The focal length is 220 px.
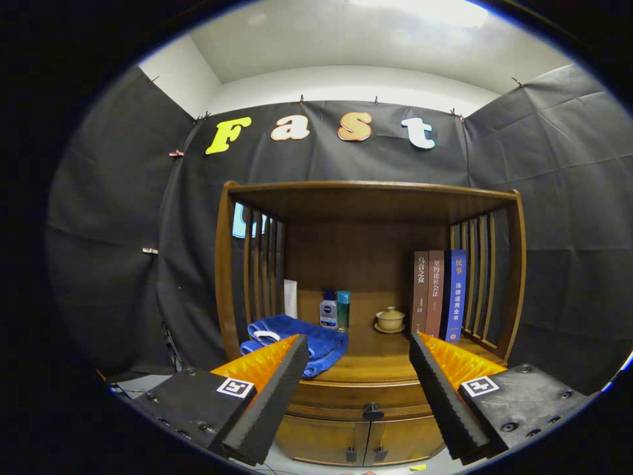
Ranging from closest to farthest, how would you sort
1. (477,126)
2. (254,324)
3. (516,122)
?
(254,324) < (516,122) < (477,126)

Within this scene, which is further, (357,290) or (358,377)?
(357,290)

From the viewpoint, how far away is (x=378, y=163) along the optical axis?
3.656 ft

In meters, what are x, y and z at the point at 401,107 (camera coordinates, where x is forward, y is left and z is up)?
(1.172, -0.533, 1.065)

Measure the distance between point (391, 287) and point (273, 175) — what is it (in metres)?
0.915

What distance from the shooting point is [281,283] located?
24.64 inches

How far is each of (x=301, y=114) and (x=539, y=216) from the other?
1508 mm

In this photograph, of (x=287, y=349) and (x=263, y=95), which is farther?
(x=263, y=95)

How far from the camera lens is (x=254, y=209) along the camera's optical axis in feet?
1.600

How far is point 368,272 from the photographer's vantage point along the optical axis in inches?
25.13

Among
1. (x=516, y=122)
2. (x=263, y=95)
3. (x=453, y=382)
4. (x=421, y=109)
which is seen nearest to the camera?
(x=453, y=382)

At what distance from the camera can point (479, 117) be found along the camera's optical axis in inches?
35.46

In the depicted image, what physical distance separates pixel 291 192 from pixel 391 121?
120.6cm

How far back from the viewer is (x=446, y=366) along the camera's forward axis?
7.3 centimetres

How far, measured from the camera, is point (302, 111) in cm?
123.1

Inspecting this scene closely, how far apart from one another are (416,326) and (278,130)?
4.514 feet

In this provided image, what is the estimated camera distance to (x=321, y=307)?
60.6 cm

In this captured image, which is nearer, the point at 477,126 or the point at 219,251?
the point at 219,251

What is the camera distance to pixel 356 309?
62.8 cm

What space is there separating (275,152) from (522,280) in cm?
130.3

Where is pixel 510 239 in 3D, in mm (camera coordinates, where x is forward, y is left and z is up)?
(287, -360, 0)

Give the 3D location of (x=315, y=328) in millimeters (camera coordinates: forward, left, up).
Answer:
(441, 10, -230)

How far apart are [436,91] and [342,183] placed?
5.962ft
